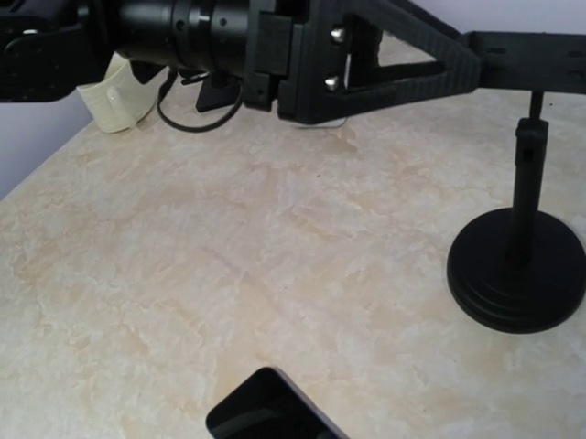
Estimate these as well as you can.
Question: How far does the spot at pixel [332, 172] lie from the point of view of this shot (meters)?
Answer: 0.489 m.

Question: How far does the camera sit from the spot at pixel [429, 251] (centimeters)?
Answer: Roughly 39.2 cm.

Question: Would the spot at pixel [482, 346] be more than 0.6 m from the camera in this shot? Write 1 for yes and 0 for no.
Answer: 0

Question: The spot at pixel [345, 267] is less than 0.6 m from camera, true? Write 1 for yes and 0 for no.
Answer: 1

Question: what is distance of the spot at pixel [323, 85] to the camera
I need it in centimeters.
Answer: Somewhere near 19.9 cm.

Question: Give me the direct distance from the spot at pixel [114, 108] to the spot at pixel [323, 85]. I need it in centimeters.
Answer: ~52.5 cm

